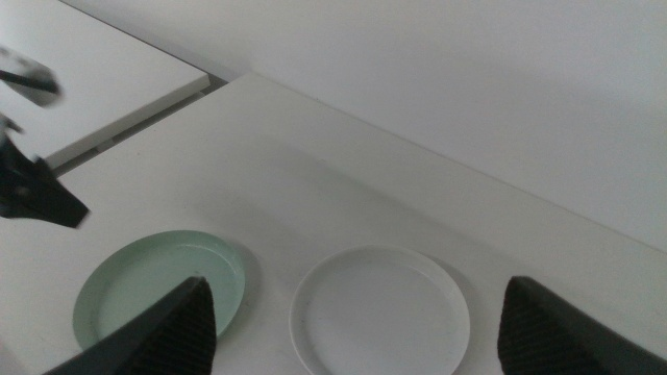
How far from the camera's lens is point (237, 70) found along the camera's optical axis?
0.983 metres

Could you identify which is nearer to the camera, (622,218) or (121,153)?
(622,218)

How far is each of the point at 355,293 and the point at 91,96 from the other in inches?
24.69

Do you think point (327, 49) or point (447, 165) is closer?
point (447, 165)

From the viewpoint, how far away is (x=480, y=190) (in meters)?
0.654

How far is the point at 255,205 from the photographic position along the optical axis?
2.124 feet

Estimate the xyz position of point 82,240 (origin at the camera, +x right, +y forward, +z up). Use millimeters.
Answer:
(-327, 618, -70)

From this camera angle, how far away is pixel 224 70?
1.017 metres

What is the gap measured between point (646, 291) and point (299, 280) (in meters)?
0.398

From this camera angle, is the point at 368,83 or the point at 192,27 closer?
the point at 368,83

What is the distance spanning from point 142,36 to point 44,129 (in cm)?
43.2

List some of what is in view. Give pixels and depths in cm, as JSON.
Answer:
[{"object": "mint bowl", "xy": [156, 286], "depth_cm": 55.9}, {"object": "white bowl", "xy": [379, 311], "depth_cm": 52.6}]

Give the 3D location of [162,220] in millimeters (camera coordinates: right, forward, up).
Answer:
(-231, 636, -46)

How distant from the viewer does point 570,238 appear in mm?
591

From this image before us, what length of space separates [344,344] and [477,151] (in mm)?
330

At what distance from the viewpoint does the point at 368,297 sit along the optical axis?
0.539m

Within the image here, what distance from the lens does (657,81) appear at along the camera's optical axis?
457 mm

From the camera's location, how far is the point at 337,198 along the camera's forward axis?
0.652m
